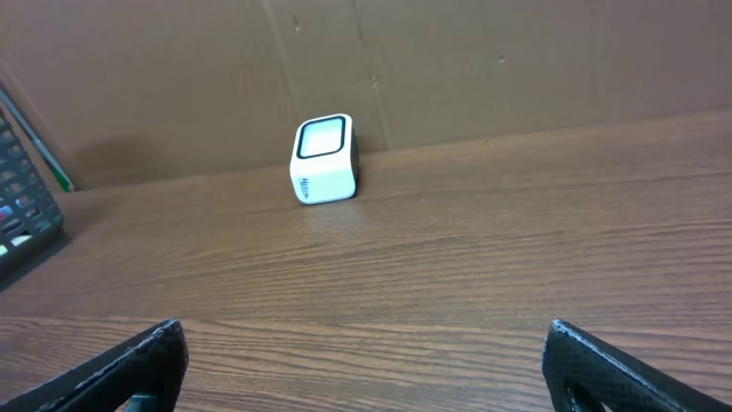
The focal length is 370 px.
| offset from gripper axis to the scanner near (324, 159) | left 5.6 cm / down 8.7 cm |
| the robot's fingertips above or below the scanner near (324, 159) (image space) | below |
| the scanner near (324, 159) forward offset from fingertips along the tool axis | 42.3 cm |
